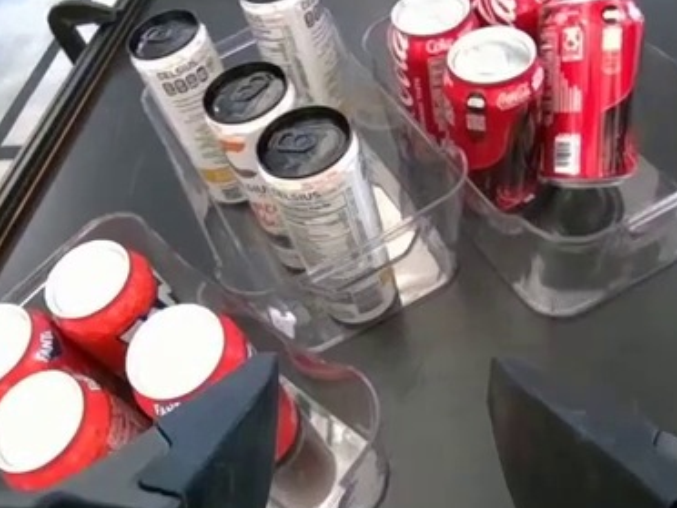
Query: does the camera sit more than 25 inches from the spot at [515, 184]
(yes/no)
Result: no
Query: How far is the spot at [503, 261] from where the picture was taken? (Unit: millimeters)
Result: 402 millimeters
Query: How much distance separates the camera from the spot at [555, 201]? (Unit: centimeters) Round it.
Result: 45 centimeters
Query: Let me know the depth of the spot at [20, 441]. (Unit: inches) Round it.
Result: 11 inches
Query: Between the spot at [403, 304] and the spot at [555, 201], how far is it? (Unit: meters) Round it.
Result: 0.14 meters
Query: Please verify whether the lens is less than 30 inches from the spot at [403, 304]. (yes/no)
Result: yes
